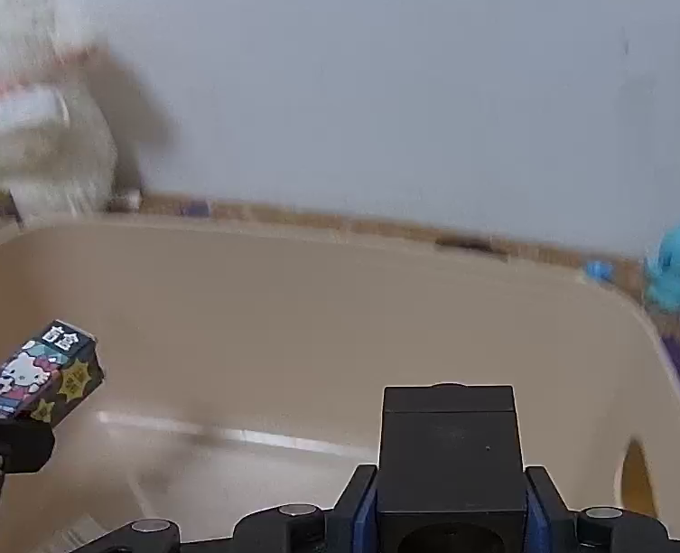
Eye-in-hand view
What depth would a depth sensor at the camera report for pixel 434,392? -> roughly 14.5 centimeters
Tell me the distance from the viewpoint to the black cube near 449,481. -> roughly 12.2 centimeters
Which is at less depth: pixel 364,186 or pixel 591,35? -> pixel 591,35
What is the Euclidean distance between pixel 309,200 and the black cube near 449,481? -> roughly 50.0 centimeters
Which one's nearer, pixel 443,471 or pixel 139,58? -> pixel 443,471
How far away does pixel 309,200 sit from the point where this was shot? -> roughly 60.9 centimeters
